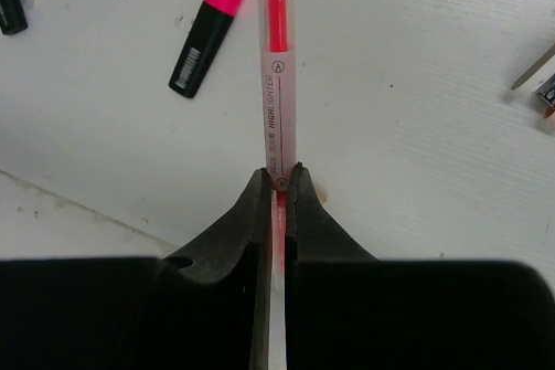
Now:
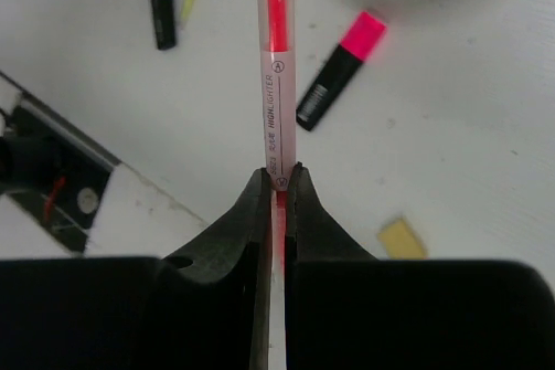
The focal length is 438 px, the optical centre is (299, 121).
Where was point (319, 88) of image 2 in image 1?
[192, 52]
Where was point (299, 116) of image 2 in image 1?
[176, 84]
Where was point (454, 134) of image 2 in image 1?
[333, 77]
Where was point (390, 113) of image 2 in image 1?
hidden
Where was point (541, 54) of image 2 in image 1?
out of view
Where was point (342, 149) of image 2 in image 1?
[228, 111]
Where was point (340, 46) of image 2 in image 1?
[206, 4]
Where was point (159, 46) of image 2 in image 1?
[4, 31]
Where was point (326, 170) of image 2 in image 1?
[215, 135]
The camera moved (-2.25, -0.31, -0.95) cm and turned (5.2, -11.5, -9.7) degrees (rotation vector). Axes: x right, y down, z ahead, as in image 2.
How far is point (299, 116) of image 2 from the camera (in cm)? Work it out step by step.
In image 1: (176, 84)
Lens distortion: small
With the camera's turn undone = (176, 84) rotated by (-5.2, 11.5, 9.7) degrees = (271, 112)
Shift in x = 271 − 299 = -28 px
Pixels from centre = 271 − 299 = -28 px
Depth = (focal length × move right − pixels from centre × move ahead) ÷ shift = (438 × (-2.25) − (-28) × (-0.95)) ÷ (-28) = (-985.5 − 26.6) ÷ (-28) = -1012.1 ÷ (-28) = 36.1 cm
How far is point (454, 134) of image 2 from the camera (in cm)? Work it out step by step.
In image 1: (333, 77)
Lens distortion: small
With the camera's turn undone = (333, 77) rotated by (-5.2, 11.5, 9.7) degrees = (427, 130)
Shift in x = 427 − 454 = -27 px
Pixels from centre = 427 − 299 = 128 px
Depth = (focal length × move right − pixels from centre × move ahead) ÷ shift = (438 × (-2.25) − 128 × (-0.95)) ÷ (-27) = (-985.5 − (-121.6)) ÷ (-27) = -863.9 ÷ (-27) = 32.0 cm
